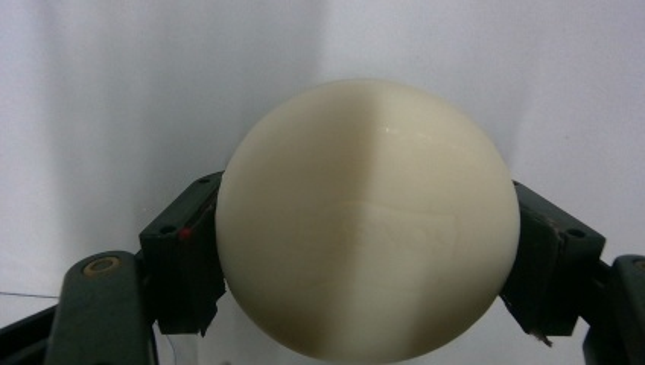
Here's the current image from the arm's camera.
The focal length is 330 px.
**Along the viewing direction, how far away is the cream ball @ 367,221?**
~6.4 centimeters

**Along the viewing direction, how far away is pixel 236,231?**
~6.9 centimeters

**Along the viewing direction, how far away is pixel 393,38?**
~9.2 centimeters

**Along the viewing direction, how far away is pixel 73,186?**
~10.4 centimeters

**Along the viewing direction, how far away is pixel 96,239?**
~11.0 centimeters

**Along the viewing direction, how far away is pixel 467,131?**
~6.8 centimeters

